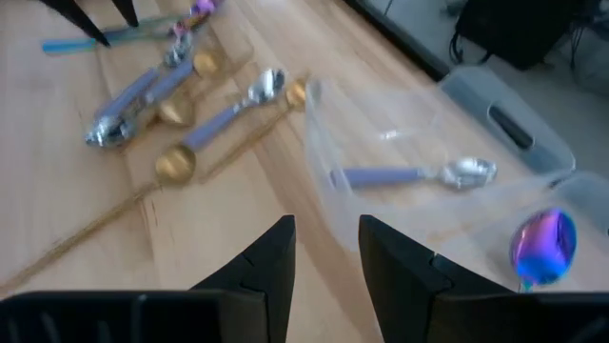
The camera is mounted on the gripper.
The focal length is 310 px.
**Question:** is the iridescent spoon at x=544, y=239 thinner than 90 mm across
Yes or no?
**Answer:** Yes

**Question:** Of the silver spoon at x=265, y=90 and the iridescent spoon at x=544, y=239, which sits deeper in the scene?
**Answer:** The silver spoon, I'd say.

